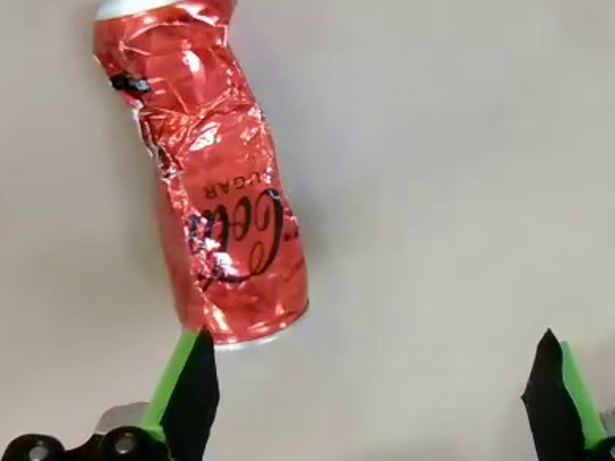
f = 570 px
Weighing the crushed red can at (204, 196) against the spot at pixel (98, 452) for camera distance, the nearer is the spot at pixel (98, 452).
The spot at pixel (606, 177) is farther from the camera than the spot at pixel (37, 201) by 7.6 centimeters.
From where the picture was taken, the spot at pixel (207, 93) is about 18.2 centimeters away.
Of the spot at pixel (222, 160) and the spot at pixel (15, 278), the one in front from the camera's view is the spot at pixel (222, 160).
